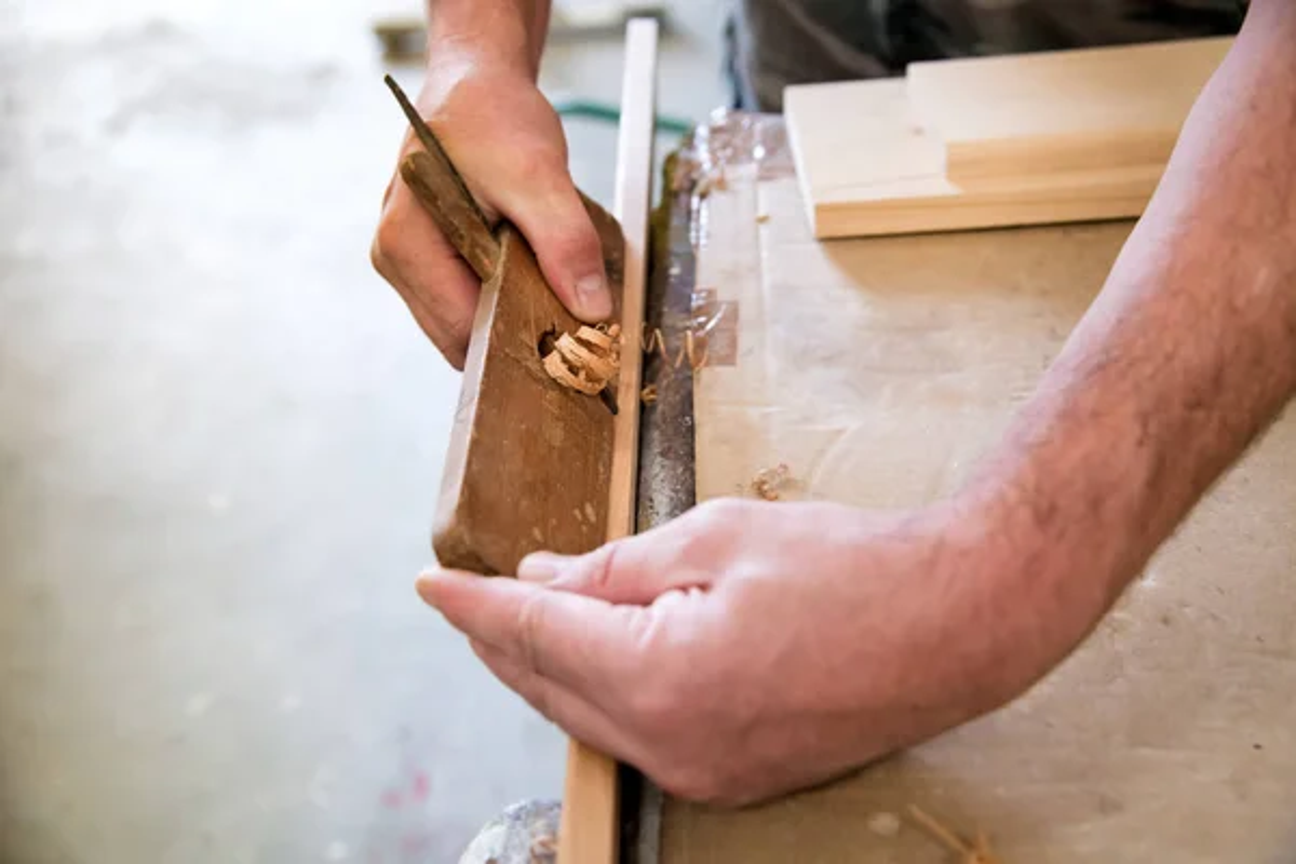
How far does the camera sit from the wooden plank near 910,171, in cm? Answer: 76.9
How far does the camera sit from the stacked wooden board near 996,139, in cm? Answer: 75.1
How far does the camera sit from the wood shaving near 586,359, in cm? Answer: 65.4
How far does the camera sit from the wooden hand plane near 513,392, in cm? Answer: 61.2
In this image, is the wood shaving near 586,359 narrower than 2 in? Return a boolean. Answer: true
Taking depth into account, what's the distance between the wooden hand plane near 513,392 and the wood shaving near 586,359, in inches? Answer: 2.1
